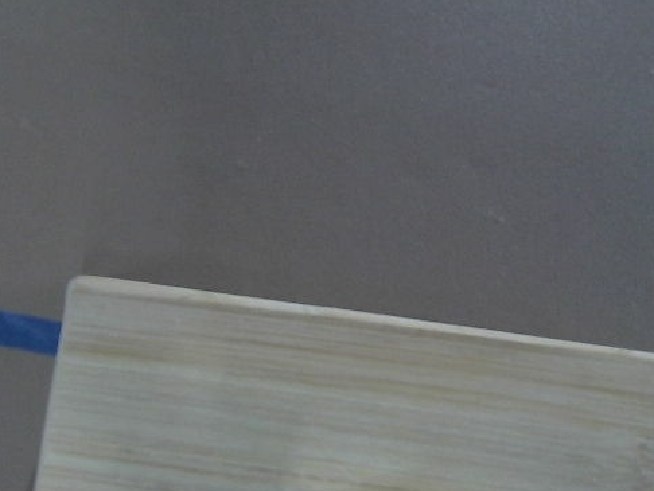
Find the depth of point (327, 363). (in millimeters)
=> I'd say 160 mm.
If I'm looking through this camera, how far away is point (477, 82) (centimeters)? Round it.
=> Point (477, 82) sits about 18 cm away.
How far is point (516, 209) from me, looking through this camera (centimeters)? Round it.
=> It's roughly 18 cm from the lens.
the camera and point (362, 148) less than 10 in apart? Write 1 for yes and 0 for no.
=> 1
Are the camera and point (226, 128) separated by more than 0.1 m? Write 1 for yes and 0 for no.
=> 1
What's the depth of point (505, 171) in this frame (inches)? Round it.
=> Looks like 7 in.
